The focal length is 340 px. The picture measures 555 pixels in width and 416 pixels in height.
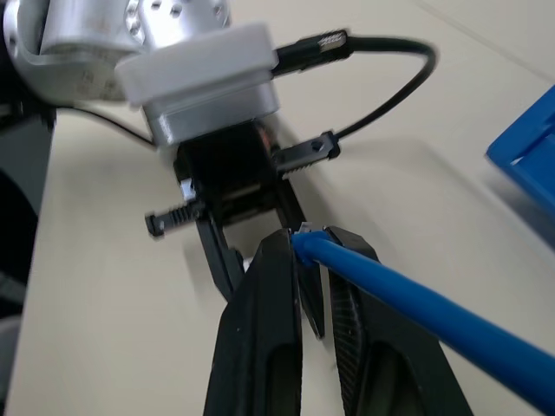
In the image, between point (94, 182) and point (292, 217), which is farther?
point (94, 182)

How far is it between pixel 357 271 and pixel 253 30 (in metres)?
0.085

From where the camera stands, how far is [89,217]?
0.845 ft

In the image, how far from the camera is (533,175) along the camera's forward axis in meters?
0.182

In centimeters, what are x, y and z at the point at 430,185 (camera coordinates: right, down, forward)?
(10.8, -1.6, 23.3)

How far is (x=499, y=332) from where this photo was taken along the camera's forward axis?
4.6 centimetres

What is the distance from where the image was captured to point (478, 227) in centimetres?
21.1

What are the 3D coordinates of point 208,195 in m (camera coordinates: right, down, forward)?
(-0.028, -0.005, 0.149)

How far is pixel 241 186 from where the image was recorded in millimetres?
152

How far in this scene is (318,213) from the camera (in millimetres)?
229

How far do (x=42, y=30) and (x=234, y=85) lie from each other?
4.89 inches

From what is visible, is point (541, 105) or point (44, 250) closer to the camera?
point (541, 105)

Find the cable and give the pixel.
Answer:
(416, 302)

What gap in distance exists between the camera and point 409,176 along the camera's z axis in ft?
0.782

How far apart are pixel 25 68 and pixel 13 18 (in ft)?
0.075

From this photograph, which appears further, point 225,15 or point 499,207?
point 499,207

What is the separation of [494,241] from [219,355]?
203 millimetres

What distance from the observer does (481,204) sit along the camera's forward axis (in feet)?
0.722
